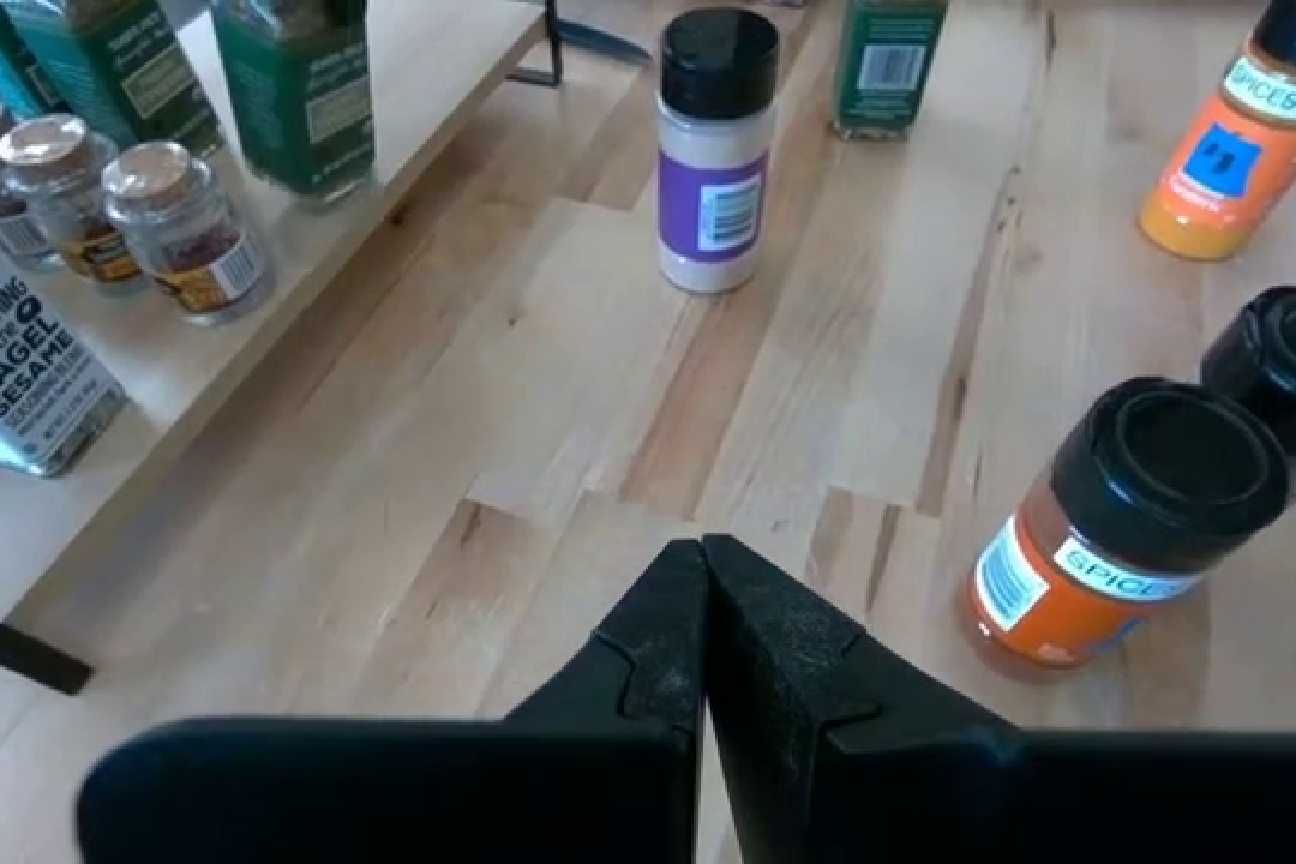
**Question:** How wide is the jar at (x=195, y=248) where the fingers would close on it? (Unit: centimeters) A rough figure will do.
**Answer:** 4 centimetres

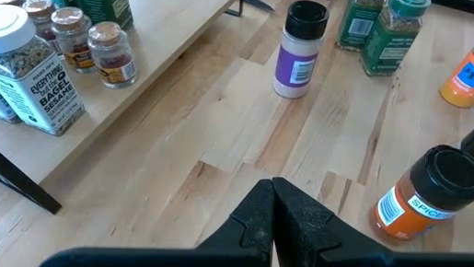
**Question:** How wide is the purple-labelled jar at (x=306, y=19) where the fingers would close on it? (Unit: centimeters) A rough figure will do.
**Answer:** 4 centimetres

